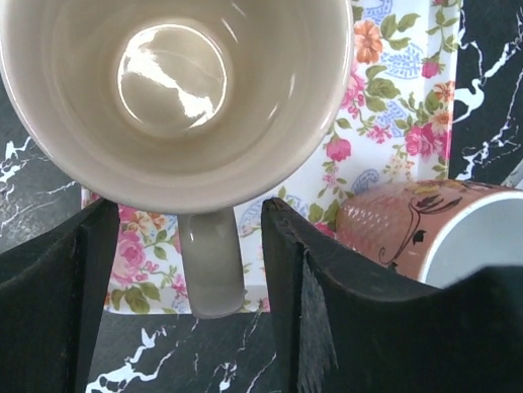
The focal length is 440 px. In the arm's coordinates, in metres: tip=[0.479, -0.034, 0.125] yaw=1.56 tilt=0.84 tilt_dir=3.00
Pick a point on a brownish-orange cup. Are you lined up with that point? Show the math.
Brownish-orange cup: pixel (437, 228)
Where the gripper would land if it went straight down: (187, 206)
Gap right in the image ≈ 0.098 m
Gap up in the image ≈ -0.013 m
Image right, in the arm's axes = (cos(yaw), sin(yaw)) = (cos(1.56), sin(1.56)) = (0.011, 1.000)
Image up, in the arm's axes = (-sin(yaw), cos(yaw)) = (-1.000, 0.011)
Move = gap right · image right + gap up · image up = 0.098 · (0.011, 1.000) + (-0.013) · (-1.000, 0.011) = (0.014, 0.098) m
New position = tip + move = (0.479, -0.034) + (0.014, 0.098) = (0.493, 0.064) m
Distance to move = √(0.014² + 0.098²) = 0.099 m
Lined up (within 0.02 m)? 0.099 ≥ 0.02, so no
